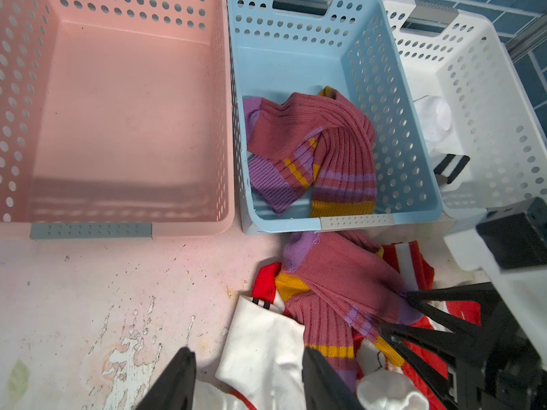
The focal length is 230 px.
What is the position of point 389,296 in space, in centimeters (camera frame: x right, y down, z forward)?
(12.3, 9.3, 25.8)

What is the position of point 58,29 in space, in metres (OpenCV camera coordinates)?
(-0.268, -0.205, 0.271)

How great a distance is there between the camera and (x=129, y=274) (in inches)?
8.77

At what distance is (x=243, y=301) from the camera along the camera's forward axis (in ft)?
0.788

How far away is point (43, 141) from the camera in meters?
0.231

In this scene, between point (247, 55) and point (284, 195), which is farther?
point (247, 55)

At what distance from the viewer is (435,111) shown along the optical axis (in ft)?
1.384

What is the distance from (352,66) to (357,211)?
229mm

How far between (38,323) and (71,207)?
107mm

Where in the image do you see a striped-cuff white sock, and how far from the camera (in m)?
[262, 341], 0.226 m

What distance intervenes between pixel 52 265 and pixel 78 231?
0.103m

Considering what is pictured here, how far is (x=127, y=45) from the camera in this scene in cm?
29.6

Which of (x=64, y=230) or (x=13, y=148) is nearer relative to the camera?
(x=64, y=230)

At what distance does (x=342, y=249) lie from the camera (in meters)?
0.249

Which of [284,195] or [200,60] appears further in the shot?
[200,60]

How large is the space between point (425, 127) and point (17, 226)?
506 mm

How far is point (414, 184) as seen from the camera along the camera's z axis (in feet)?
0.936

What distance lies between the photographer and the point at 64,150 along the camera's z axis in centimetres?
23.5
